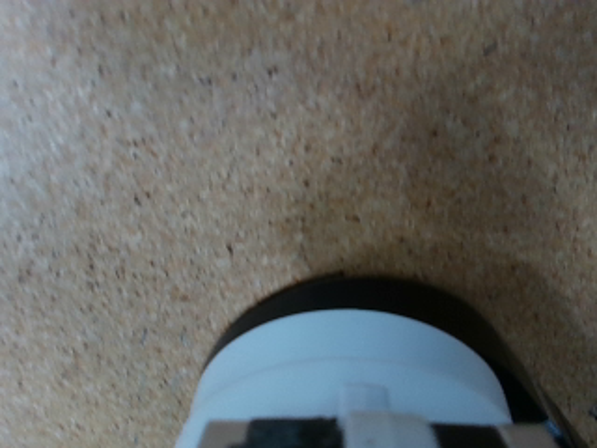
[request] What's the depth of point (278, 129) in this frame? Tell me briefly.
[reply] In this image, the depth of point (278, 129) is roughly 16.6 cm.
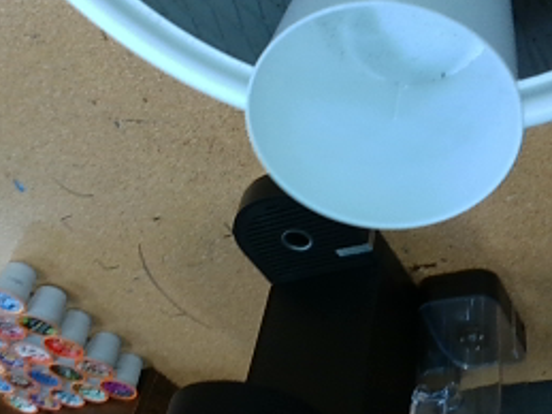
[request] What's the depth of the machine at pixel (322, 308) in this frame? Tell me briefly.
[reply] In this image, the depth of the machine at pixel (322, 308) is roughly 58.2 cm.
